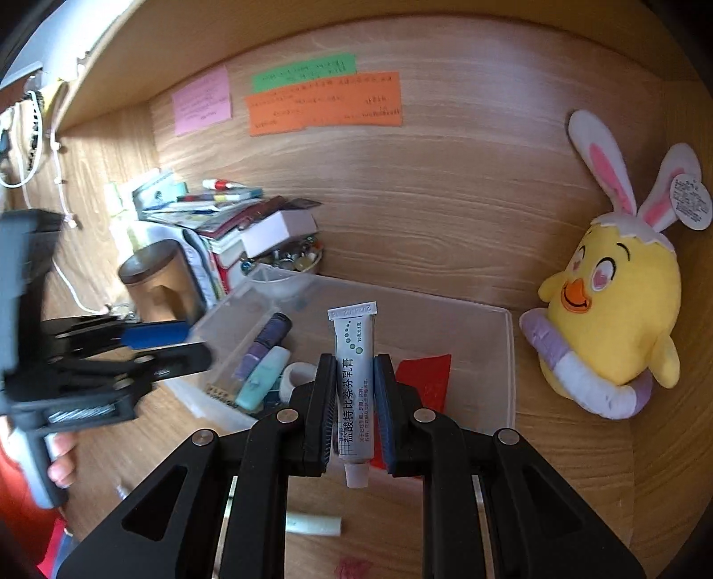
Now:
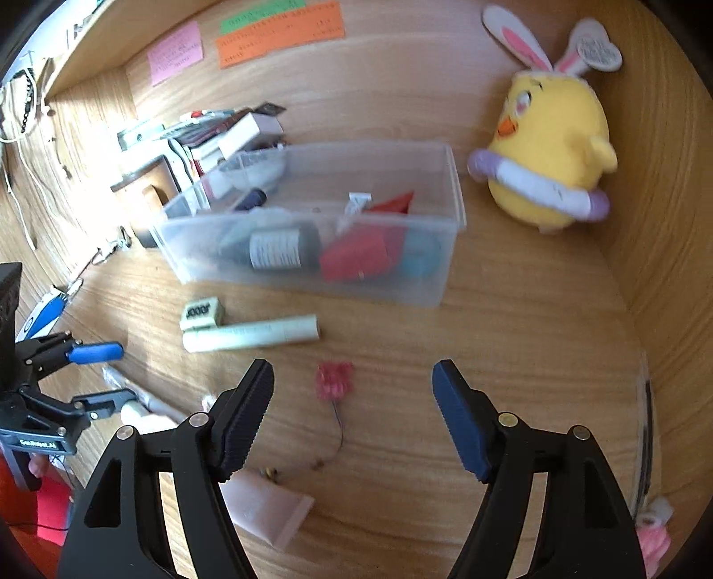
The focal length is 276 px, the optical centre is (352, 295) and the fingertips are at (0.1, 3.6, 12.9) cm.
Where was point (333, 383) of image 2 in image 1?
[350, 575]
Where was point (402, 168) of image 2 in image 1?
[451, 327]
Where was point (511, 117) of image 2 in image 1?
[585, 286]
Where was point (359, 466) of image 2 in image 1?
out of view
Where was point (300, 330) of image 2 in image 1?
[324, 530]
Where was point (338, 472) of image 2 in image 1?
out of view
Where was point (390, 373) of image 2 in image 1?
[403, 571]
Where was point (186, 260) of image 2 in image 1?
[202, 394]
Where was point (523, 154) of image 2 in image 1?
[588, 344]
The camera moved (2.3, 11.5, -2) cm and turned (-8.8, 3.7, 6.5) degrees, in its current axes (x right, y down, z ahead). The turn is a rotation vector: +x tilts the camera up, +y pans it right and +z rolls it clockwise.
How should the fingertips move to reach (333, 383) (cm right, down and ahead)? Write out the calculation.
Same point in image 1: (350, 575)
Lens distortion: too large to triangulate
Depth by eye ≈ 16.1 cm
Right of the camera ≈ -1.1 cm
Down from the camera ≈ 5.3 cm
From the fingertips = (right, down, depth) - fingertips = (-1.1, 5.3, 16.1) - (0.1, 3.6, 12.9) = (-1.2, 1.7, 3.2) cm
Between the fingers? no
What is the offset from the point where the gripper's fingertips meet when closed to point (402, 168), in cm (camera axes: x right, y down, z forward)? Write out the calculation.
Same point in image 1: (451, 327)
Lens distortion: too large to triangulate
Depth by eye ≈ 26.5 cm
Right of the camera ≈ 5.3 cm
Down from the camera ≈ -13.4 cm
From the fingertips = (right, down, depth) - fingertips = (5.3, -13.4, 26.5) - (0.1, 3.6, 12.9) = (5.2, -17.0, 13.6) cm
Between the fingers? no
